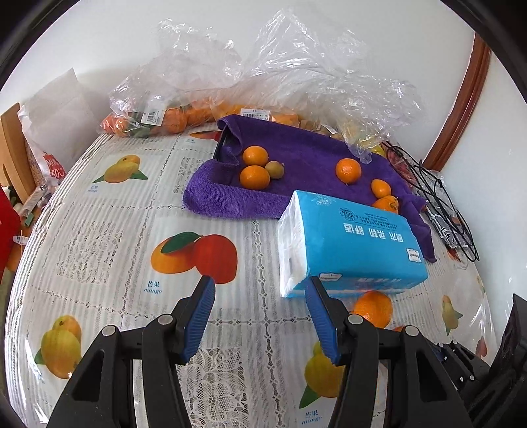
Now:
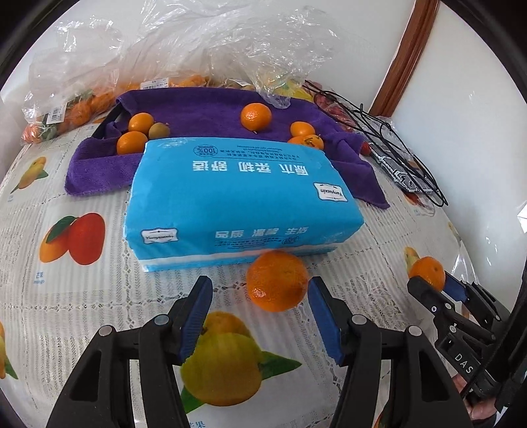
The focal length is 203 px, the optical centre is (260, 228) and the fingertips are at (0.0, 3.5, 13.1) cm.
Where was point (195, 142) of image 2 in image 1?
[337, 203]
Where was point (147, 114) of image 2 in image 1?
[262, 149]
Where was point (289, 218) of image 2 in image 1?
[394, 272]
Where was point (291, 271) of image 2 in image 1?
[387, 306]
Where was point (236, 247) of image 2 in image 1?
[359, 287]
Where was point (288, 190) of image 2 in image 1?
[394, 253]
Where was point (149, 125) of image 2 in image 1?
[265, 161]
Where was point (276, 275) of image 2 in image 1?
[379, 307]
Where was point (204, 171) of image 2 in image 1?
[352, 233]
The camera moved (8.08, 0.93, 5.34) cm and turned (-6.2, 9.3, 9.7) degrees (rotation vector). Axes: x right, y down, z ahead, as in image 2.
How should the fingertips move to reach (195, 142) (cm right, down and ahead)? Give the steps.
Same point in image 1: (337, 203)
Lens distortion: too large to triangulate
Estimated depth ≈ 12.8 cm
Right of the camera ≈ -4.5 cm
Down from the camera ≈ -6.1 cm
From the fingertips = (right, down, depth) - fingertips = (-4.5, -6.1, 12.8) - (0.0, 3.5, 13.1) = (-4.5, -9.6, -0.3) cm
Would the fingertips close on that exact spot? no
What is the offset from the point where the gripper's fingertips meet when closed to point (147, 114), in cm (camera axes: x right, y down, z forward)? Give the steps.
Same point in image 1: (262, 149)
Lens distortion: too large to triangulate
Estimated depth ≈ 19.1 cm
Right of the camera ≈ -13.9 cm
Down from the camera ≈ -14.0 cm
From the fingertips = (right, down, depth) - fingertips = (-13.9, -14.0, 19.1) - (0.0, 3.5, 13.1) = (-13.9, -17.5, 6.0) cm
Would the fingertips close on that exact spot? no
